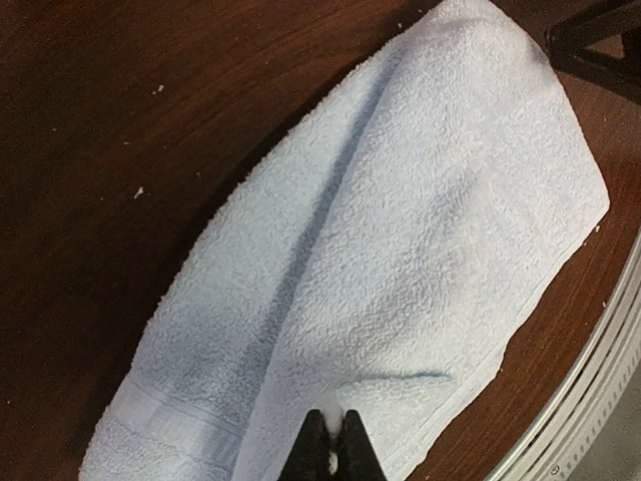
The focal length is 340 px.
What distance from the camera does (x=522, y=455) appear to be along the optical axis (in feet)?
0.670

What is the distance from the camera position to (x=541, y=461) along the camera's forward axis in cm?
21.3

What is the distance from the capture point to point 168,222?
0.430ft

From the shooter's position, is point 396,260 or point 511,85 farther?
point 511,85

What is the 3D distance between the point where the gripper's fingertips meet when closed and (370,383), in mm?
33

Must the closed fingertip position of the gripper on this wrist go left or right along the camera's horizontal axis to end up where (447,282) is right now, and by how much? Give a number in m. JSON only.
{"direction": "right", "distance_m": 0.048}

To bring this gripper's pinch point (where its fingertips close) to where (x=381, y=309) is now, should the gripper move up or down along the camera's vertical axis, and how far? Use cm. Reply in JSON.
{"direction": "up", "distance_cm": 3.0}

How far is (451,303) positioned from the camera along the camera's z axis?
13.3 cm

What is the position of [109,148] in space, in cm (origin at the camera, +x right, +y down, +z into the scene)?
(-9.5, -4.4, 12.1)

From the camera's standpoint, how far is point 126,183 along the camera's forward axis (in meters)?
0.125

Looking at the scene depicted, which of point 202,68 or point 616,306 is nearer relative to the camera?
point 202,68

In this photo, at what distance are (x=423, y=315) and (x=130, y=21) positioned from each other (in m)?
0.191

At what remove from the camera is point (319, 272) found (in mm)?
130

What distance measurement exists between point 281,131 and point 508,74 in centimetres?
12.8

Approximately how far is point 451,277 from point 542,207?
0.089 metres

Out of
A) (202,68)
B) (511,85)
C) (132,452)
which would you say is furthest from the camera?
(511,85)

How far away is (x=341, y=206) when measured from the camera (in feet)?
0.433

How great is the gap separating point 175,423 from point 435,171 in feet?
0.503

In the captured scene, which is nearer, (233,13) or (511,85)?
(233,13)

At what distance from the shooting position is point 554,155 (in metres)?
0.168

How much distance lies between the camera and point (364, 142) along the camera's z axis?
134 mm

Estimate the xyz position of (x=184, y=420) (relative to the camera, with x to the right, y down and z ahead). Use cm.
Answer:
(-6.1, 7.1, 12.1)

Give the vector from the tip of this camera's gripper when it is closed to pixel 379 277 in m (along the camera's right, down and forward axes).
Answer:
(0.019, -0.043, 0.038)

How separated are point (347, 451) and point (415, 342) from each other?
6.5 centimetres

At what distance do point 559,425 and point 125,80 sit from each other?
379 millimetres

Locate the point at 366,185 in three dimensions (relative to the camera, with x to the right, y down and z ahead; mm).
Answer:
(15, -26, 132)

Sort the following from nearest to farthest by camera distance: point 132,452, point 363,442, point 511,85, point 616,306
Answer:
point 363,442 < point 132,452 < point 511,85 < point 616,306
